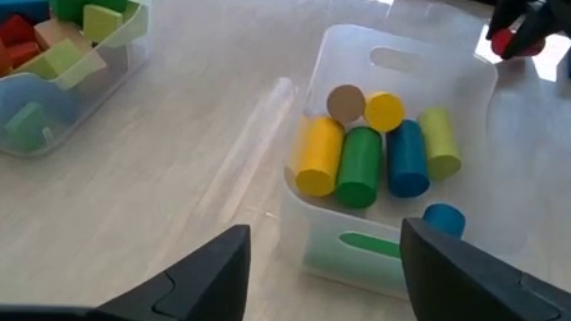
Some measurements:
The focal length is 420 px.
Could you estimate how far the point at column 9, row 4 is from the camera, in centimetres? Reply in plain English.
Answer: It's about 33.0cm away.
Relative to the camera, is the point at column 289, row 8 nearer than the point at column 553, row 280? True or false?
Answer: false
What distance separates the point at column 333, row 302 from the camera, in centimetres? Reply in plain English.
Answer: Roughly 26.9cm from the viewpoint.
What's the depth to the point at column 374, row 264, in centimetres? Reply in plain English.
Answer: 26.0cm, roughly.
Estimate the distance between the camera and the point at column 37, row 292. Use centimetres. Reply in plain English.
Answer: Estimated at 24.8cm.
Calculate the distance from the point at column 37, row 292 to the point at column 374, row 264. Use centimetres. Reply in plain English.
Answer: Around 20.9cm, point to point.
